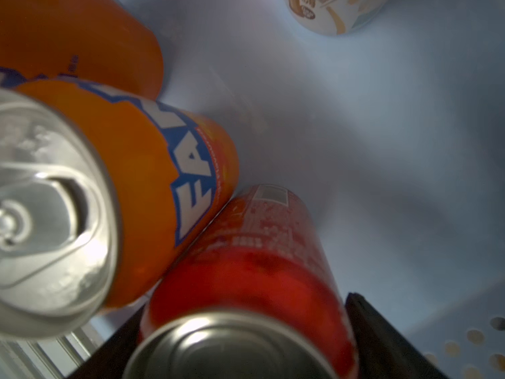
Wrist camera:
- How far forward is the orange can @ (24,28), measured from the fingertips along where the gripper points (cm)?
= 1.9
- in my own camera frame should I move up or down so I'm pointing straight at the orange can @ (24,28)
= up
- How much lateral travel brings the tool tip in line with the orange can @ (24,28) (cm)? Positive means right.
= -7.4
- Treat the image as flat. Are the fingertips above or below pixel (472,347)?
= above
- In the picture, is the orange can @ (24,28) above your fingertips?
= yes
